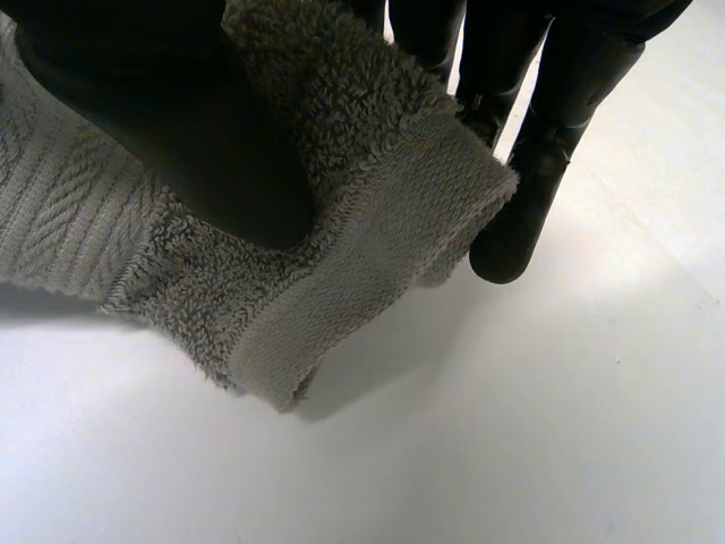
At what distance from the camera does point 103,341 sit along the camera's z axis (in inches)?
13.52

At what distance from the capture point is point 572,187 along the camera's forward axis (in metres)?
0.434

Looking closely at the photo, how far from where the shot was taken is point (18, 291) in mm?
356

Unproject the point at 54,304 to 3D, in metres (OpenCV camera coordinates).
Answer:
(-0.243, 0.029, 0.354)

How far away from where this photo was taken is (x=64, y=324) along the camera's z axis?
347 mm

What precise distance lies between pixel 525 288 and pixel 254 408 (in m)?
0.243

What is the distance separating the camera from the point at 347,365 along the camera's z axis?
346 mm

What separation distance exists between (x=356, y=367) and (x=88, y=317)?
21.5 cm

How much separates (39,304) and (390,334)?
28.2 centimetres

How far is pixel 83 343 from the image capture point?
0.342 metres

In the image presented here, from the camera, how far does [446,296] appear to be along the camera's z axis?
37.6cm

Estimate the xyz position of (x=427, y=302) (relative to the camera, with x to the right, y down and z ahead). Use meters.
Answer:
(0.058, 0.028, 0.372)

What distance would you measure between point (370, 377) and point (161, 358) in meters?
0.161

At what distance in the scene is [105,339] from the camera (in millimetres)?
344

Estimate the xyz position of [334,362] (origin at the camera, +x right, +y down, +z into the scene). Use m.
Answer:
(-0.018, 0.073, 0.348)

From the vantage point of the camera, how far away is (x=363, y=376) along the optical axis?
342mm
